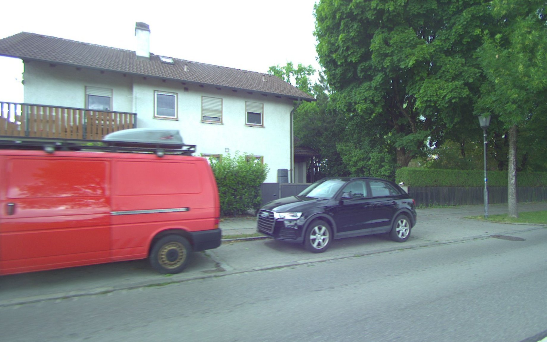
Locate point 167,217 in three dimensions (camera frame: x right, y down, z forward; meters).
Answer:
(-1.67, 0.71, 4.68)

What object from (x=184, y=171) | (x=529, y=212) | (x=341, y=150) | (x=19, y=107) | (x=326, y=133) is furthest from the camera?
(x=326, y=133)

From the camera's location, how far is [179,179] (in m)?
4.88

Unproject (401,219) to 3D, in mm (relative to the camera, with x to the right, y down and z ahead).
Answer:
(3250, 1185, 7400)

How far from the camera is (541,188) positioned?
21.4 m

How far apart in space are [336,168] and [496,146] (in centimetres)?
1468

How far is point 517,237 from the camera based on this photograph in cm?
785

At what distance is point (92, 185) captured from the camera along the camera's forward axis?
4293 mm

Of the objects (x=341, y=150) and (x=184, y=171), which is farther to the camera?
(x=341, y=150)

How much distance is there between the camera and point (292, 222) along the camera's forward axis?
6000 mm

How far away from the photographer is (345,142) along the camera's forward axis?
19336mm

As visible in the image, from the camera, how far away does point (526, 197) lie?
66.7ft

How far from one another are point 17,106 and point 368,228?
12.7 meters

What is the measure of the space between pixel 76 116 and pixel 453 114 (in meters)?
15.6

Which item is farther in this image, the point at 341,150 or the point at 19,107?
the point at 341,150

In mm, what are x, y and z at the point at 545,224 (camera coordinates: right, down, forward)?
(9888, 1860, 10506)

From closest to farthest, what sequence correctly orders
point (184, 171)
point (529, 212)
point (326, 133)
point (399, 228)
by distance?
point (184, 171) < point (399, 228) < point (529, 212) < point (326, 133)

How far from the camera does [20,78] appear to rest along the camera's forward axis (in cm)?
1205

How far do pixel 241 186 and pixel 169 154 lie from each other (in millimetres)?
5806

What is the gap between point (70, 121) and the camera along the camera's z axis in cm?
1158

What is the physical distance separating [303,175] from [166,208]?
1868 centimetres

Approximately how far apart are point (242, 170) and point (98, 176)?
6324 mm

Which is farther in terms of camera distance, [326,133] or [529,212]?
[326,133]
